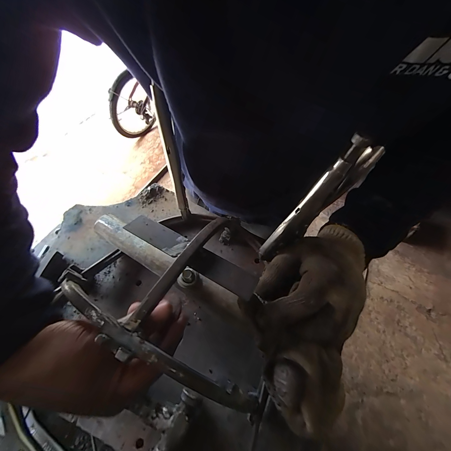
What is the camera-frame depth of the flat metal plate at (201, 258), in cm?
21.9
